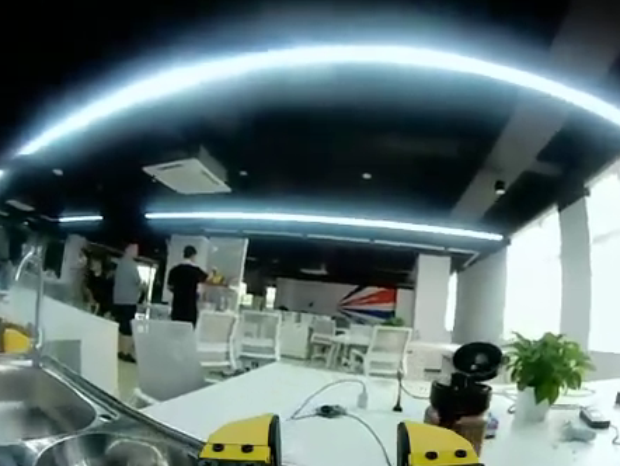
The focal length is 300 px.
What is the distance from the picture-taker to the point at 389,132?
9.288 ft

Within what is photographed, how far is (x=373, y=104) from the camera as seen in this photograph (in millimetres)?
2492

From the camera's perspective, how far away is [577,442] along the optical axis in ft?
1.29

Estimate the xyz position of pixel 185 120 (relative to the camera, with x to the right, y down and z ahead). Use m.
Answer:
(-1.365, -1.259, 2.887)

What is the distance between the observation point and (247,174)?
12.893ft

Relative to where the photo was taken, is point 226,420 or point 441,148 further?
point 441,148

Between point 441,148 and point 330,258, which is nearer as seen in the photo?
point 441,148

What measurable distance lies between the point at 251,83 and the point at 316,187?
75.91 inches

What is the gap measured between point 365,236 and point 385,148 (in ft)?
6.71

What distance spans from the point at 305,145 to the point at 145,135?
6.423 ft

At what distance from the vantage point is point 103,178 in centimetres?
398.4

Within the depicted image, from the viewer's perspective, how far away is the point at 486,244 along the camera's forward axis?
4.71m

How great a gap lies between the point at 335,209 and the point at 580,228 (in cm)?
349.2

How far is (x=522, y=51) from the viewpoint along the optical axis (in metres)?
1.44

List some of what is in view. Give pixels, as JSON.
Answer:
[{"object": "sink basin", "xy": [3, 406]}]

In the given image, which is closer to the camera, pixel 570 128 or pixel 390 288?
pixel 570 128

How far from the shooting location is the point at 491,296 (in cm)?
457.8

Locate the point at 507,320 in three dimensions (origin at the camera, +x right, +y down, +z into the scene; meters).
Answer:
(3.173, 1.340, 3.882)
